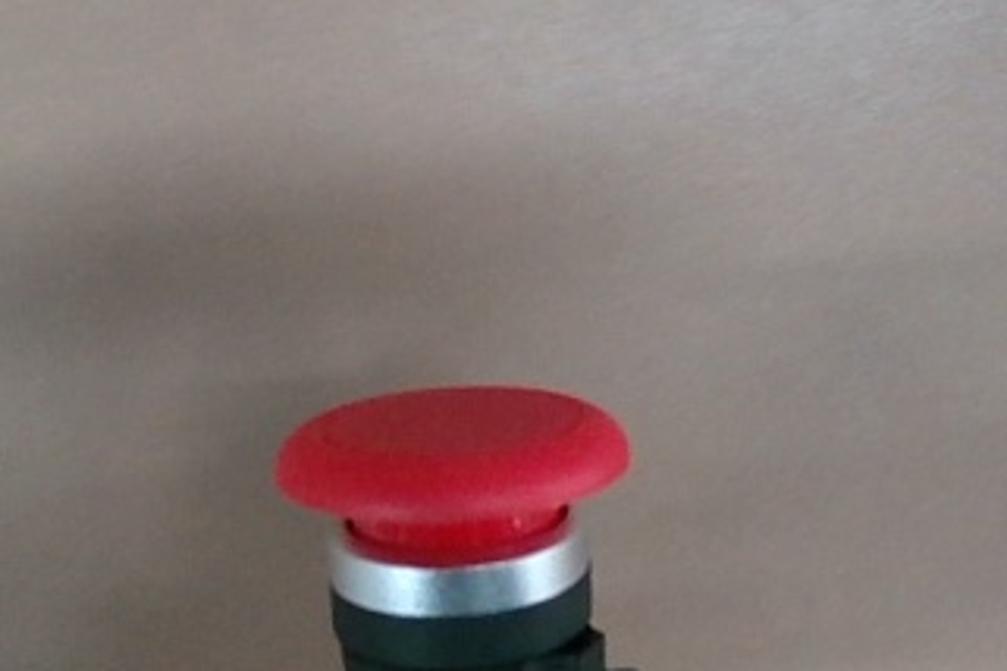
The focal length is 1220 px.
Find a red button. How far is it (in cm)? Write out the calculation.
Pixel: (459, 475)
Edges: (277, 476), (619, 476)
Size in pixels = 619 - 277 = 342 px
Actual size ≈ 3.8 cm
Depth = focal length · actual size / size in pixels = 1220 · 3.8 / 342 = 13.6 cm
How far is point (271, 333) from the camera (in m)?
0.22
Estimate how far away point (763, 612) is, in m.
0.23
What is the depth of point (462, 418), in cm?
14.6
